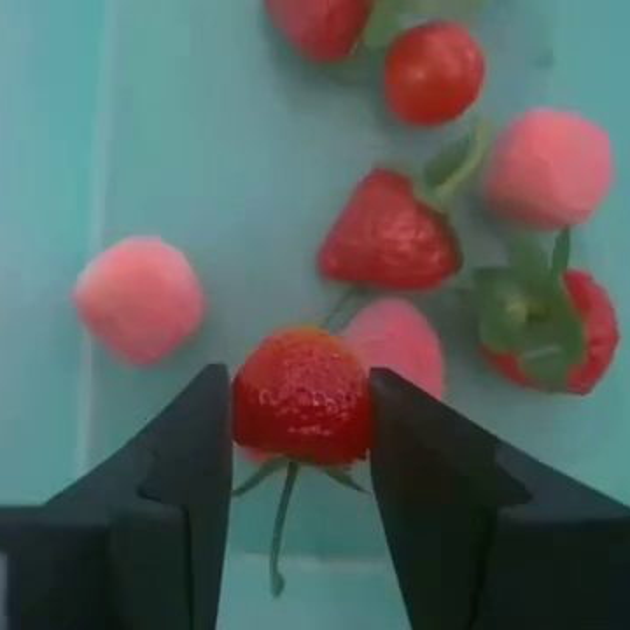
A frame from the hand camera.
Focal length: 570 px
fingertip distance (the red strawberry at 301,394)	2 cm
